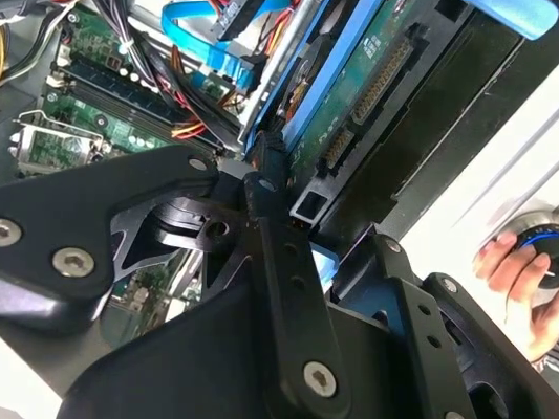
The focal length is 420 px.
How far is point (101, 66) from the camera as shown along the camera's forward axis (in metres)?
0.332

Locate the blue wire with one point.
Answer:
(200, 47)

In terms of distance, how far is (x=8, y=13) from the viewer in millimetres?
236

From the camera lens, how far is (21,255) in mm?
63

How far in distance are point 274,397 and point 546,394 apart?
0.065 metres

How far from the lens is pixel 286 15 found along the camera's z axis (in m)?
0.248

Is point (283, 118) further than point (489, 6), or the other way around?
point (283, 118)

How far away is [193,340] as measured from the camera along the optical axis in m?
0.067

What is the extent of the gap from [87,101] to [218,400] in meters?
0.337

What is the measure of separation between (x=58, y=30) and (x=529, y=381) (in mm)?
372

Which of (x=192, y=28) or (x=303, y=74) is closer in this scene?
(x=303, y=74)

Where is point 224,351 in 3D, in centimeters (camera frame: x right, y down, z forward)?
(-0.9, 2.3, 6.8)

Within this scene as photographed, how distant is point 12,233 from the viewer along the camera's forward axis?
0.213ft

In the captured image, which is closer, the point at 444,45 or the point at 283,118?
the point at 444,45

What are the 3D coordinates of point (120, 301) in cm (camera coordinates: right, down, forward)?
(-16.7, 9.6, 43.6)

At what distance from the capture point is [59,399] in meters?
0.058

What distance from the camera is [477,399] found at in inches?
3.77
